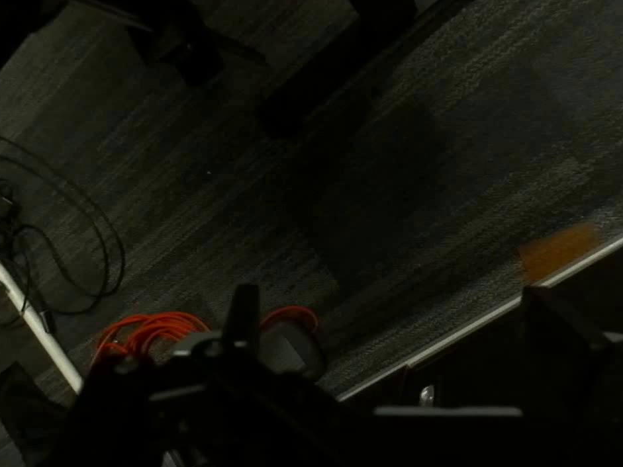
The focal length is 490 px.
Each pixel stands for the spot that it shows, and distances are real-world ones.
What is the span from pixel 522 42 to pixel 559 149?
0.203 m

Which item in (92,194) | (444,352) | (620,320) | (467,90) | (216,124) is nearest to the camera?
(620,320)

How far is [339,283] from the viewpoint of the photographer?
1054mm

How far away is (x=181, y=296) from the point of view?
3.872ft

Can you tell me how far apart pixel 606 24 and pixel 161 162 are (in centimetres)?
91.3

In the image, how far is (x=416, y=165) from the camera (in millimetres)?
962

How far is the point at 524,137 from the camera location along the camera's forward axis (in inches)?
35.41

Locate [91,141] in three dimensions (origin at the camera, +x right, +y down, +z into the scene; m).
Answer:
(-0.537, -0.225, 1.170)

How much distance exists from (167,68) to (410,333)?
0.785 metres

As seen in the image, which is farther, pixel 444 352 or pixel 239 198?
pixel 239 198

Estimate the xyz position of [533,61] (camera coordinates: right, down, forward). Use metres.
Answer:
(0.391, -0.304, 0.870)

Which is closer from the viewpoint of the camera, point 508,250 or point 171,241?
point 508,250

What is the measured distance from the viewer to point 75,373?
4.268 feet

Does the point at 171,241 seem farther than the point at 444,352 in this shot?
Yes

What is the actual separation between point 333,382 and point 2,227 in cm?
95.6

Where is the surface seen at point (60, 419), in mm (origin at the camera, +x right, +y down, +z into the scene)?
(-690, 511, 1316)

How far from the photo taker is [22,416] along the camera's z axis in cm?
136.1

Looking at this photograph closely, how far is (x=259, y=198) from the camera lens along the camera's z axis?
107.1cm

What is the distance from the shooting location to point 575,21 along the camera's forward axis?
0.840 meters

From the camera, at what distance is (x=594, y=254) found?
0.735 meters

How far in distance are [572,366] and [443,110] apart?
0.859m

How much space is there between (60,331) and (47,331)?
36 mm

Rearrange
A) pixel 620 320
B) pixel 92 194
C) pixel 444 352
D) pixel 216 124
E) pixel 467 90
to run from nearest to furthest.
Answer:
pixel 620 320, pixel 444 352, pixel 467 90, pixel 216 124, pixel 92 194
